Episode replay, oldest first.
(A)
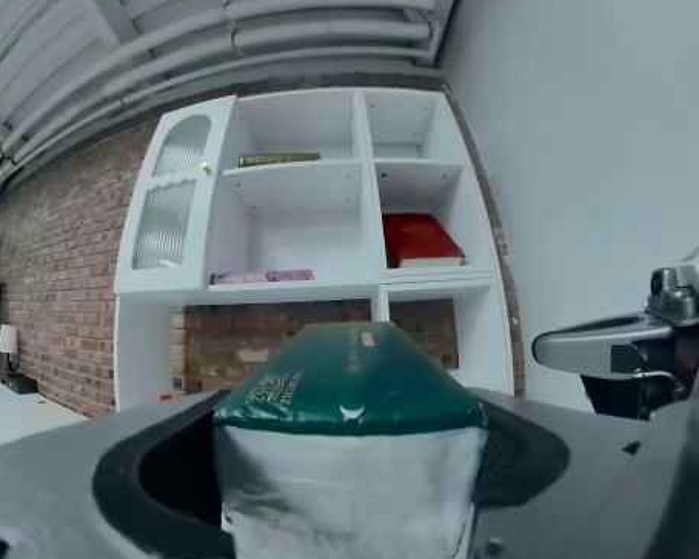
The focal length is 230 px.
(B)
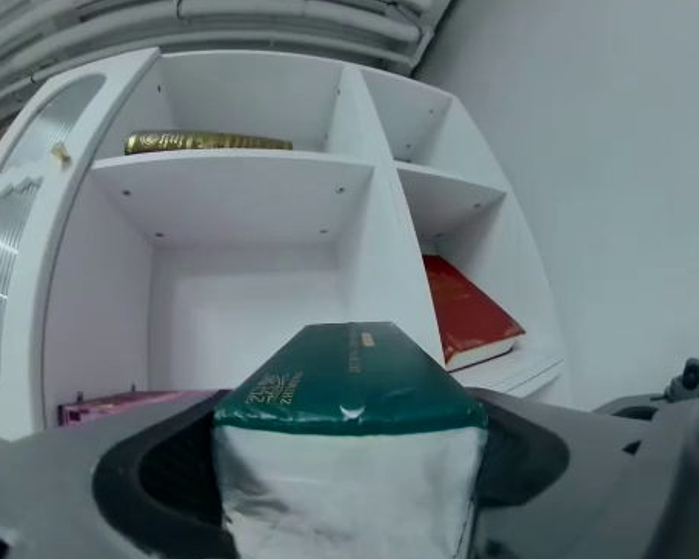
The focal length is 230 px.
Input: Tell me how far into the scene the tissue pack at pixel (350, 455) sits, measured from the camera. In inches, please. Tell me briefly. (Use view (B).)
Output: 2.3 inches from the camera.
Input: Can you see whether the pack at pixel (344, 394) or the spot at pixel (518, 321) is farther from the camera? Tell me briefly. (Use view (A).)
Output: The spot at pixel (518, 321), I'd say.
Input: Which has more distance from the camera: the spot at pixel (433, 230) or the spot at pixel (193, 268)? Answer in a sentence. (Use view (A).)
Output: The spot at pixel (433, 230) is further away.
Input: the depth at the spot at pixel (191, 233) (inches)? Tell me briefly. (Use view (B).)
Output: 14.5 inches, roughly.
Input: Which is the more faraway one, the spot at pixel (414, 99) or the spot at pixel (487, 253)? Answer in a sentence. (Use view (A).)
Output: The more distant is the spot at pixel (414, 99).
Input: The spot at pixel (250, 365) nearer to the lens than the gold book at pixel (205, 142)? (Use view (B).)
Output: no
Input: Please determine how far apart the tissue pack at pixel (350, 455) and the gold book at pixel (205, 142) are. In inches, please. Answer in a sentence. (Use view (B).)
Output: They're about 13.4 inches apart.
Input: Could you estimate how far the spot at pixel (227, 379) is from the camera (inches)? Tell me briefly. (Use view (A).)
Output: 28.5 inches from the camera.
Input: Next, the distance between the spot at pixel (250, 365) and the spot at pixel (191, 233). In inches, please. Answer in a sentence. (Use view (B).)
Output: They're about 10.4 inches apart.
